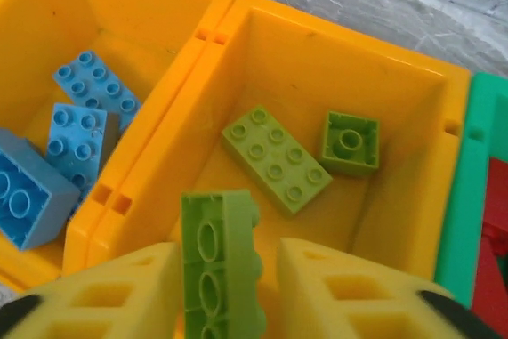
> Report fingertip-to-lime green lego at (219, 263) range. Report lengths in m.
0.003 m
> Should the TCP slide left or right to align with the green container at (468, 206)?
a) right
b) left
a) right
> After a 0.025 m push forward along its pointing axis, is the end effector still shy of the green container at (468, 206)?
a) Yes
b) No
a) Yes
